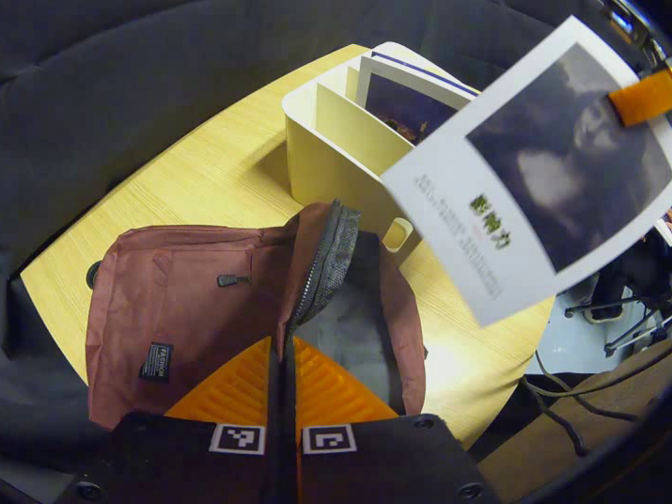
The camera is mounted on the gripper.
is the spot at pixel 374,322 behind the spot at pixel 501,354 depth-wise
Write 1 for yes and 0 for no.
Answer:
0
Please determine whether the spot at pixel 317,385 is closer to the camera than the spot at pixel 419,138. Write 1 for yes and 0 for no.
Answer:
1
What's the z-distance of the spot at pixel 235,439 from the camera, in centimeters?
Answer:
Approx. 6.5 cm
What is the depth value of the spot at pixel 229,164, in centimeters?
Answer:
Approx. 49.2 cm
